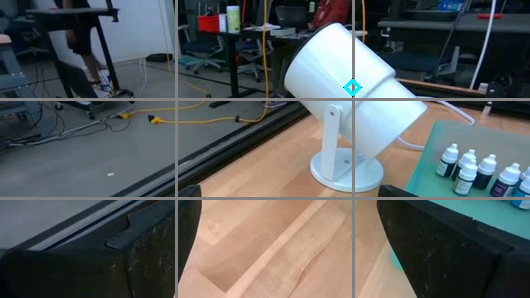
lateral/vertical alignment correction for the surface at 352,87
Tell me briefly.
8.3 centimetres to the right and 2.1 centimetres up, roughly.

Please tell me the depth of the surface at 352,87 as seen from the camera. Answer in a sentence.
It's about 29.7 centimetres away.

